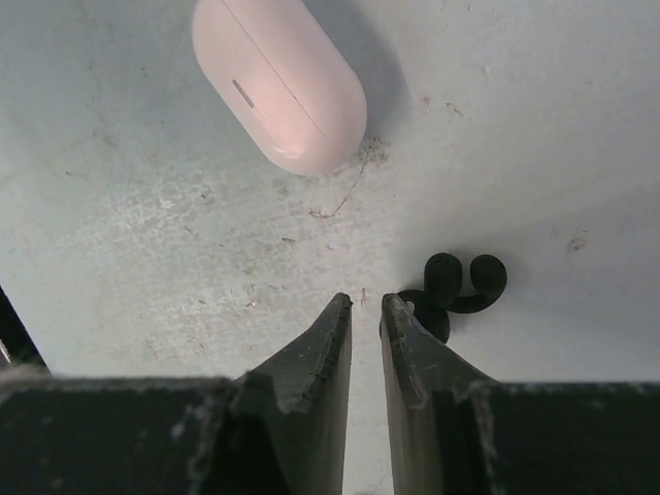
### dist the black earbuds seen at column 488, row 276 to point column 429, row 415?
~103 mm

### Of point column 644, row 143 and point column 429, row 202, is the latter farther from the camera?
Yes

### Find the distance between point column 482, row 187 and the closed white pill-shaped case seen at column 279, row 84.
~69 mm

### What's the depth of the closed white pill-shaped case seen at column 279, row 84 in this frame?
~130 mm

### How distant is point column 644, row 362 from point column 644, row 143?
~69 mm

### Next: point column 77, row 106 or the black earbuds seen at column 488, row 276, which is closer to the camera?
The black earbuds seen at column 488, row 276

